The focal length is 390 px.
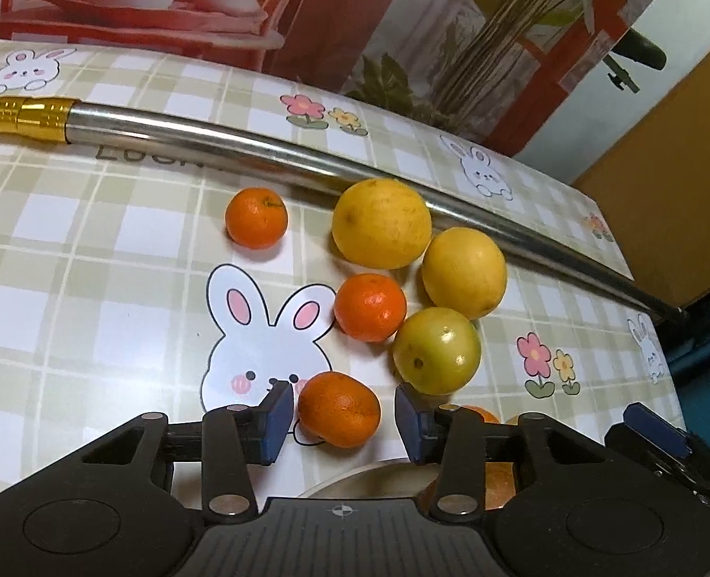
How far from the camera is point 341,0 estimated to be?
1.286 feet

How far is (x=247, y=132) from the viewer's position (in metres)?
0.213

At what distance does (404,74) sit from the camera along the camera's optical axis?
509 mm

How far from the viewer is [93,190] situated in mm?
177

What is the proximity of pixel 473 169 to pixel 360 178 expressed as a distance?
189 millimetres

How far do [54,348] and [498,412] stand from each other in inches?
9.84

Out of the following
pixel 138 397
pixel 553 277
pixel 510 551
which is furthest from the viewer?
pixel 553 277

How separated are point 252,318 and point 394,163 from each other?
0.626 feet

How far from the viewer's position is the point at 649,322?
1.385 feet

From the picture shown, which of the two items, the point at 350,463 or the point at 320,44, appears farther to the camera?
the point at 320,44

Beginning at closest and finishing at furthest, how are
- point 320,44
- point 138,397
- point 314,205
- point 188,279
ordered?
point 138,397
point 188,279
point 314,205
point 320,44

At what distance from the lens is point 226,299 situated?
185mm

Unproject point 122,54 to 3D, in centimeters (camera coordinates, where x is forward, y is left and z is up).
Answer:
(25.0, 20.1, 20.9)

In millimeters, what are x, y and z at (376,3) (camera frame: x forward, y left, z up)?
(402, -30, 368)

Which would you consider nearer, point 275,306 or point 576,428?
point 275,306

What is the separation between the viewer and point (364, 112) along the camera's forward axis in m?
0.343

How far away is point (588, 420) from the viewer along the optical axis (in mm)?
264

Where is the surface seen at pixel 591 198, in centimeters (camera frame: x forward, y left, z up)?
(55.4, -39.8, 15.3)

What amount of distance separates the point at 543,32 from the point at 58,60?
0.620m

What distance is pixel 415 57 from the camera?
19.10 inches

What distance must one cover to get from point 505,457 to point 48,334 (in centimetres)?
18.5

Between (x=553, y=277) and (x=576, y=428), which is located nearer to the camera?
(x=576, y=428)

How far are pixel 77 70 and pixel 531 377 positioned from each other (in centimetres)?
42.7
